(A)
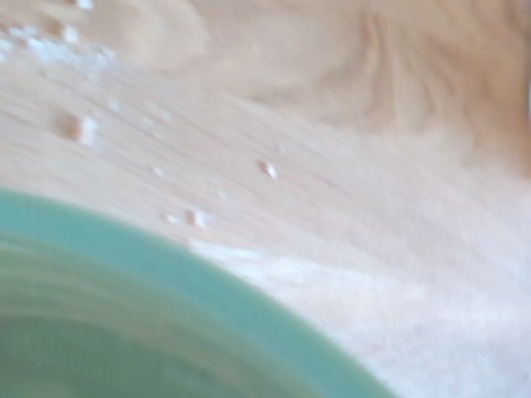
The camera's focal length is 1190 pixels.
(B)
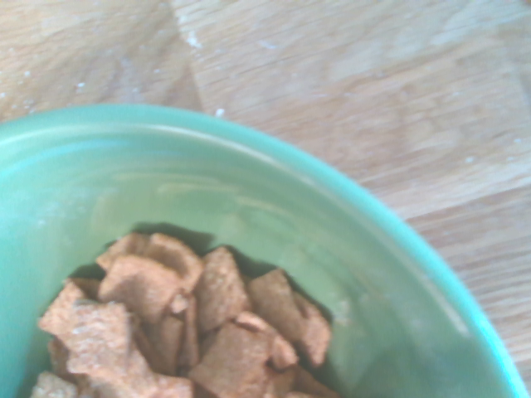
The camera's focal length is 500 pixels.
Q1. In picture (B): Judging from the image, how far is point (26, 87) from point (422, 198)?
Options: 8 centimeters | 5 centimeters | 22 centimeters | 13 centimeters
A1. 13 centimeters

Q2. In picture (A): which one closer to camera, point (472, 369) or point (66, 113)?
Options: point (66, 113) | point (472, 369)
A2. point (66, 113)

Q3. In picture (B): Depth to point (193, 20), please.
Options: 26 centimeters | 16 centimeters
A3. 16 centimeters

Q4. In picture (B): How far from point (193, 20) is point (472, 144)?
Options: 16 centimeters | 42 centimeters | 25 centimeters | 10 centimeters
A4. 10 centimeters

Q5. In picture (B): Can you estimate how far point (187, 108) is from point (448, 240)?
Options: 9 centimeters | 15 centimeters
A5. 9 centimeters

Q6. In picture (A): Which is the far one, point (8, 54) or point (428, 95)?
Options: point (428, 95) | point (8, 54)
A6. point (428, 95)

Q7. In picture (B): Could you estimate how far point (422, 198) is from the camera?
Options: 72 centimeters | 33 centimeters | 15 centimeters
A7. 15 centimeters

